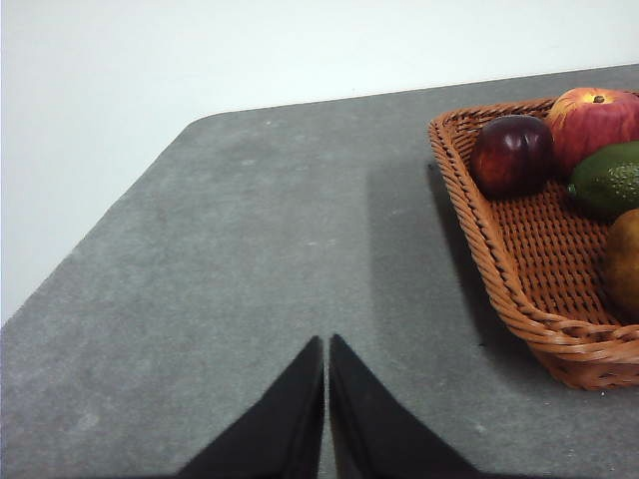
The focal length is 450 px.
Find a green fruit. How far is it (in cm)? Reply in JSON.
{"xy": [604, 182], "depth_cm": 30.4}
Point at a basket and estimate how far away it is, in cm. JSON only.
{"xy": [537, 249], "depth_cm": 31.1}
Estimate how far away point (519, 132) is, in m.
0.34
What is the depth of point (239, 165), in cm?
53.9
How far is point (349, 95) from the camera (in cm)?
69.9
